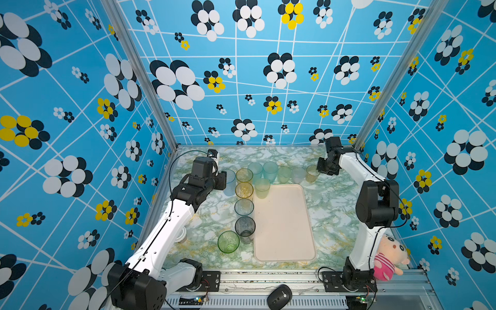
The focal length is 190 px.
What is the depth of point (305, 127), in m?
1.173
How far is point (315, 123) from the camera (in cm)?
114.1
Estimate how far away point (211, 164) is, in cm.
60.1
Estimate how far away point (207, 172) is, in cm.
59.7
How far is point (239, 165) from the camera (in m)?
1.132
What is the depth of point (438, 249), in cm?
71.9
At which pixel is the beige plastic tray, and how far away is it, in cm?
(276, 230), 87.9 cm
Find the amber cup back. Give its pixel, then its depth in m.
(247, 175), 0.974 m
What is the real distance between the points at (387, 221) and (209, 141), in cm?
102.2
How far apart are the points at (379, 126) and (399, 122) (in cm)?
14.2
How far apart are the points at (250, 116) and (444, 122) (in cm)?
83.5
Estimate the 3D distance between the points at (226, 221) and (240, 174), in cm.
23.5
